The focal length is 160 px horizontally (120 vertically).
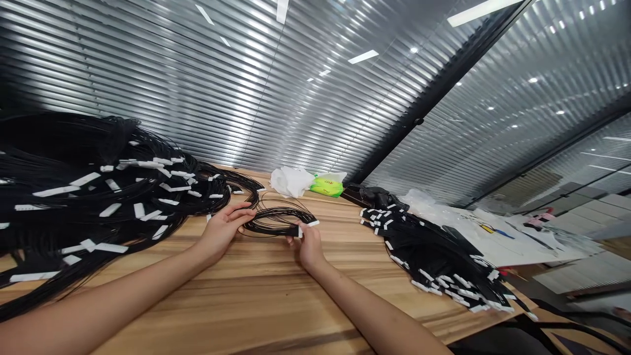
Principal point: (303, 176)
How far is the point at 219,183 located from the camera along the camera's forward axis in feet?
1.350

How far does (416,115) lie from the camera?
0.577 m

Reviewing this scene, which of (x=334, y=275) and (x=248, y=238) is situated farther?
(x=248, y=238)

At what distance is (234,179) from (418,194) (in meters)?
0.941

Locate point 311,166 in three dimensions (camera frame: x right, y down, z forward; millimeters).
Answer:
(324, -524, 6165)

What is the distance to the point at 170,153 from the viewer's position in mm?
286

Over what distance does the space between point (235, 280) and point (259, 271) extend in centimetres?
4.0

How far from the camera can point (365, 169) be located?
2.401ft

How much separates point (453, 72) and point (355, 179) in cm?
58.8

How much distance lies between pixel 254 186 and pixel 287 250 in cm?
26.3

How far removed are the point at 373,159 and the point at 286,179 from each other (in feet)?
1.415

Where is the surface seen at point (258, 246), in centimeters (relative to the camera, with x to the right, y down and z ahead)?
(-9.2, 19.1, 31.9)

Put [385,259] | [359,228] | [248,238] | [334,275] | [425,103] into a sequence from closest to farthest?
[334,275] < [248,238] < [385,259] < [359,228] < [425,103]

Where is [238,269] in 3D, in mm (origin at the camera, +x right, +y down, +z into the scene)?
(-110, 209, 264)

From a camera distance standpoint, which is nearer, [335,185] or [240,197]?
[240,197]

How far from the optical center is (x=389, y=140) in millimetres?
642

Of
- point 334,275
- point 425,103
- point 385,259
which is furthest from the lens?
point 425,103

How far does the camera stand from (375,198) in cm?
69.4

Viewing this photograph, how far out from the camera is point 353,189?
26.06 inches

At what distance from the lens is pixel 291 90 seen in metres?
2.407

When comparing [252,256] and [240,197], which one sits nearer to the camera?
[252,256]

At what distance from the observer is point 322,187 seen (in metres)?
0.605

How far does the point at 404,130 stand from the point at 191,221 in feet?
2.565
